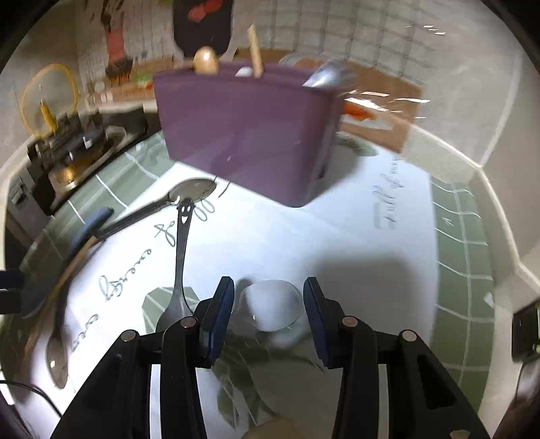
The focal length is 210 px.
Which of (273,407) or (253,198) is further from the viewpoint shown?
(253,198)

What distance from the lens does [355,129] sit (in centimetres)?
27.2

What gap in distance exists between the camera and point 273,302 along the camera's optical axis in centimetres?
12.4

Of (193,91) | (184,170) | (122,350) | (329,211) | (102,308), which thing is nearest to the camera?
(122,350)

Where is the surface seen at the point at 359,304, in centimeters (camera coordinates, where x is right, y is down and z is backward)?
(6.3, 5.2, -12.8)

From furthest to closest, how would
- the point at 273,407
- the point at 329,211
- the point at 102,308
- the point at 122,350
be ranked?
the point at 329,211
the point at 102,308
the point at 273,407
the point at 122,350

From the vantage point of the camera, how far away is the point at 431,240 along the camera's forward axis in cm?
16.5

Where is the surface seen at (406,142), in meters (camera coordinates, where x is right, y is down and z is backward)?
(0.205, -0.130, -0.242)

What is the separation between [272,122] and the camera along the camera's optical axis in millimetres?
128

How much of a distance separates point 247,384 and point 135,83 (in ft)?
2.251

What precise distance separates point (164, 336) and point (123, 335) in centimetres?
2.0

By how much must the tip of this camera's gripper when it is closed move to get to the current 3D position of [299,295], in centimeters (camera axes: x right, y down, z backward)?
(1.9, 0.7, -0.1)

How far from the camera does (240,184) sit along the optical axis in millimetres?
190

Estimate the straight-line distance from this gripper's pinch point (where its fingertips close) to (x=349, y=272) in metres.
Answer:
0.060

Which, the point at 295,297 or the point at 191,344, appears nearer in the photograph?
the point at 191,344

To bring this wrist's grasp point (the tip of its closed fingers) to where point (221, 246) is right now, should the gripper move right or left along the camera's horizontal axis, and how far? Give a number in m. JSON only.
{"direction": "left", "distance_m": 0.037}

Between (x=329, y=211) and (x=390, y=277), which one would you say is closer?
(x=390, y=277)

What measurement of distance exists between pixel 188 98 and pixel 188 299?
16.0 cm

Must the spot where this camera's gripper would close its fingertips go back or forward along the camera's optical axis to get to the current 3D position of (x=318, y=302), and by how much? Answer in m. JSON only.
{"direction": "back", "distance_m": 0.038}

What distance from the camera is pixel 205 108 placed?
0.473 feet

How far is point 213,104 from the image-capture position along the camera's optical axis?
0.138m

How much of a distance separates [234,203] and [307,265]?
83 millimetres

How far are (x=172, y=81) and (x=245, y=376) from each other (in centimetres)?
23.1

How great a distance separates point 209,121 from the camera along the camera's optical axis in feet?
0.499

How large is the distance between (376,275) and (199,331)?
0.431ft

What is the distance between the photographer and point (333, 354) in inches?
2.53

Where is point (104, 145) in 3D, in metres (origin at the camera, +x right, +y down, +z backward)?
(-0.262, -0.132, -0.231)
